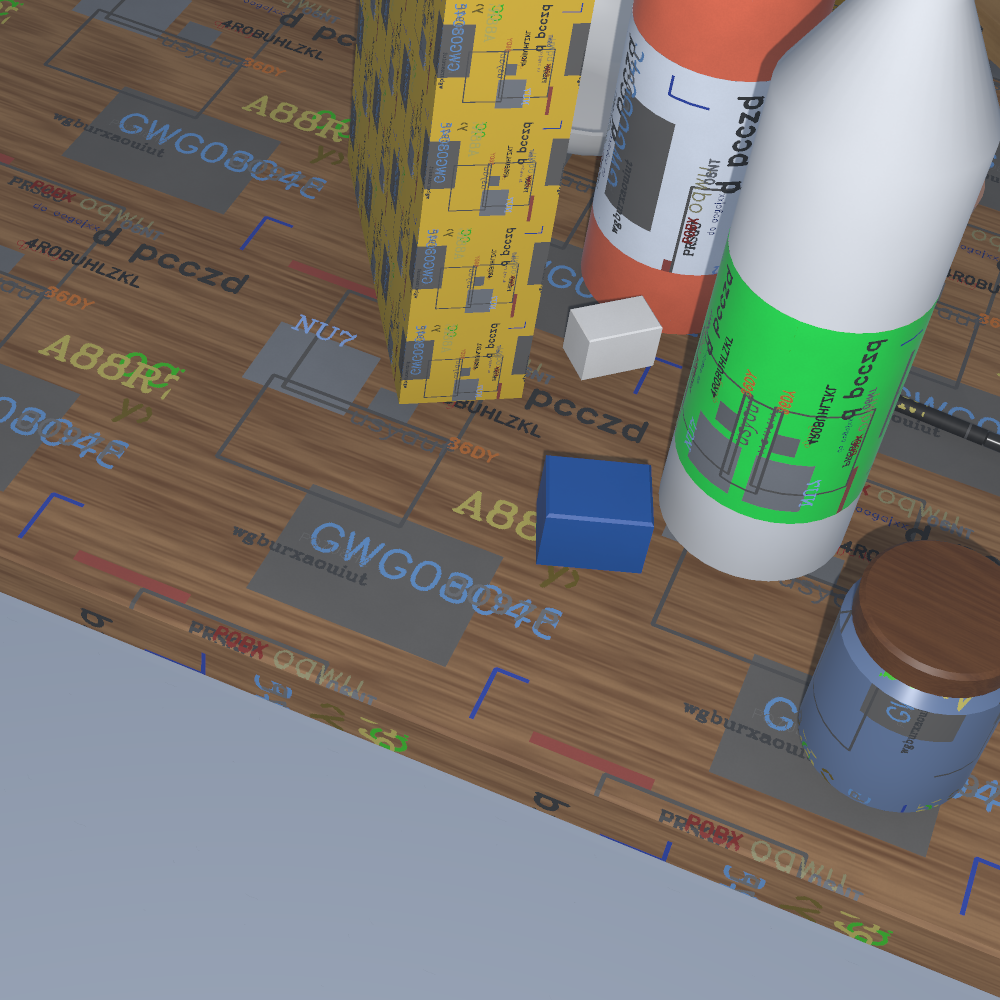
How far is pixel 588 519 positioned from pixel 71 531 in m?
0.224

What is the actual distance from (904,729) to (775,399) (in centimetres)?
14.2

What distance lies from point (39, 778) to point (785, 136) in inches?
44.77

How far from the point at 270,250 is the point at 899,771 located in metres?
0.414

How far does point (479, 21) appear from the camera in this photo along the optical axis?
2.481 feet

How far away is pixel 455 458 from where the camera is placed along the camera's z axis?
897 millimetres

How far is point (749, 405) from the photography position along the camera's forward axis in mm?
798

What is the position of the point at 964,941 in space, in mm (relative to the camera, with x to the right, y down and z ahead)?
(183, 174, 762)

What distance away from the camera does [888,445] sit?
93.6 centimetres

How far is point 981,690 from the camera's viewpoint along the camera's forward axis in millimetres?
734

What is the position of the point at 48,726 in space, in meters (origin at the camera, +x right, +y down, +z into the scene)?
(-0.396, 0.198, 1.699)

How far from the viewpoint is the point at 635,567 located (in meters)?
0.860

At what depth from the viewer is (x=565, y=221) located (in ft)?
3.334

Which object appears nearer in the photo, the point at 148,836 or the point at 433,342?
the point at 433,342

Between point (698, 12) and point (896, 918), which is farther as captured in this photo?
point (698, 12)

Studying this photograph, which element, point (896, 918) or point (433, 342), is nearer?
point (896, 918)

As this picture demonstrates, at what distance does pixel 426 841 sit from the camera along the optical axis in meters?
1.669
